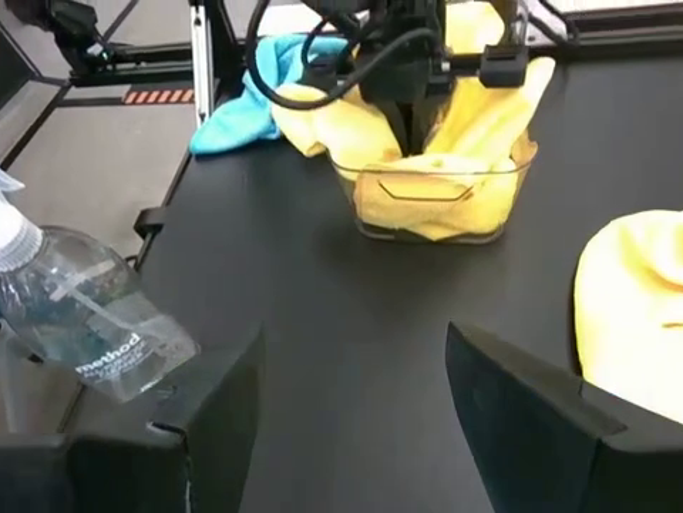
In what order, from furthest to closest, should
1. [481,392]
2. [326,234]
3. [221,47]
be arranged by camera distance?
1. [221,47]
2. [326,234]
3. [481,392]

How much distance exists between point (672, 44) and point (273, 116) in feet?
1.545

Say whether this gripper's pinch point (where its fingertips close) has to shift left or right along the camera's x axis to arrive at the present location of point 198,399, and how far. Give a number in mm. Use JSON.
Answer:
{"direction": "left", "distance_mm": 25}

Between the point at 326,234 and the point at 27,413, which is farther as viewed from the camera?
the point at 27,413

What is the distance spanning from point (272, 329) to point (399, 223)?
5.97 inches

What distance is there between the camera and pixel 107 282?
0.285 m

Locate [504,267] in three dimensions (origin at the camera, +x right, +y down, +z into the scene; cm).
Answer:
(14.7, 1.0, 42.6)

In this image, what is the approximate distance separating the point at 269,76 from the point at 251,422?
511 millimetres

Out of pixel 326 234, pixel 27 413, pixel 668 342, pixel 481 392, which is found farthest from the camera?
pixel 27 413

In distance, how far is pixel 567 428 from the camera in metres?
0.066

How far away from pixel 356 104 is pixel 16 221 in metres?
0.274

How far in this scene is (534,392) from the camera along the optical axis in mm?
73

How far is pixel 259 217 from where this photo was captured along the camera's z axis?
50.4 cm

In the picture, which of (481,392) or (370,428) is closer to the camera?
(481,392)

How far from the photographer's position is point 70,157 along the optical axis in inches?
77.31

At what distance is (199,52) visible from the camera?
0.594 metres

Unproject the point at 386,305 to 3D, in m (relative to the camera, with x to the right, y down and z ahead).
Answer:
(0.040, 0.044, 0.420)

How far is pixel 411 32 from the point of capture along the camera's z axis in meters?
0.326

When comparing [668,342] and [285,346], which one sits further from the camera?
[285,346]

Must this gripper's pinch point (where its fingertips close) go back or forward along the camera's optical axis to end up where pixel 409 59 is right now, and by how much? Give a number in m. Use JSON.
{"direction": "forward", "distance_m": 0.217}

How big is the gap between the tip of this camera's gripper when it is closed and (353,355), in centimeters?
29.5

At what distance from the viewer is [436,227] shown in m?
0.424

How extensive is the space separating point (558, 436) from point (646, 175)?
48.6 cm

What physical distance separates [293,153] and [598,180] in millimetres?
328

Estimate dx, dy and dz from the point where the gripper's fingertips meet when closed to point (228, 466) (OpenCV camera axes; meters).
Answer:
(-0.023, 0.015, -0.035)

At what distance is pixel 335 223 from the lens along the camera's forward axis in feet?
1.591

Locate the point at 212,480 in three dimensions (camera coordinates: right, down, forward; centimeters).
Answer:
(-1.9, 3.3, 6.6)
